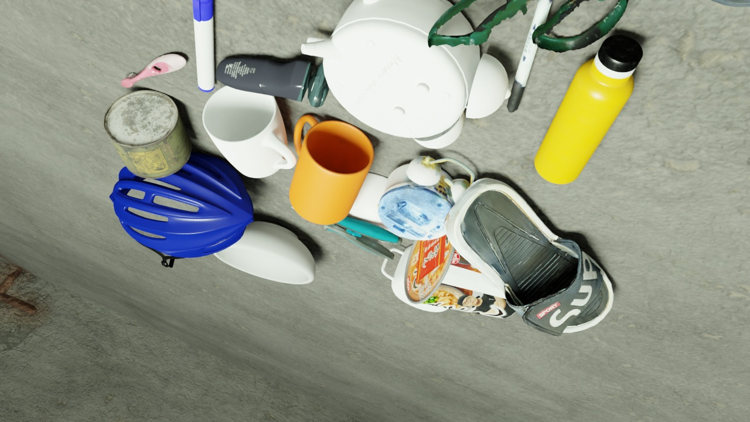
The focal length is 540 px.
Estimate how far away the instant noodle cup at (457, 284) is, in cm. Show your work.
Edges: (420, 240), (496, 317)
Physical size parallel to the image plane ≈ 13.5 cm
Apparent size = √((496 - 420)² + (317 - 240)²) = 108 px
Distance from the camera = focal length · physical size / apparent size = 540 · 13.5 / 108 = 67.5 cm
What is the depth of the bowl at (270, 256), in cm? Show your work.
Edges: (220, 251), (312, 281)
Physical size parallel to the image plane ≈ 16.2 cm
Apparent size = √((312 - 220)² + (281 - 251)²) = 97 px
Distance from the camera = focal length · physical size / apparent size = 540 · 16.2 / 97 = 90.2 cm
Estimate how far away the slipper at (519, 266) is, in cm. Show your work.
Edges: (460, 197), (596, 324)
Physical size parallel to the image plane ≈ 20.9 cm
Apparent size = √((596 - 460)² + (324 - 197)²) = 186 px
Distance from the camera = focal length · physical size / apparent size = 540 · 20.9 / 186 = 60.7 cm
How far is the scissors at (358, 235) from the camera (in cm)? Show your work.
Edges: (323, 226), (394, 258)
Physical size parallel to the image plane ≈ 9.7 cm
Apparent size = √((394 - 323)² + (258 - 226)²) = 78 px
Distance from the camera = focal length · physical size / apparent size = 540 · 9.7 / 78 = 67.2 cm
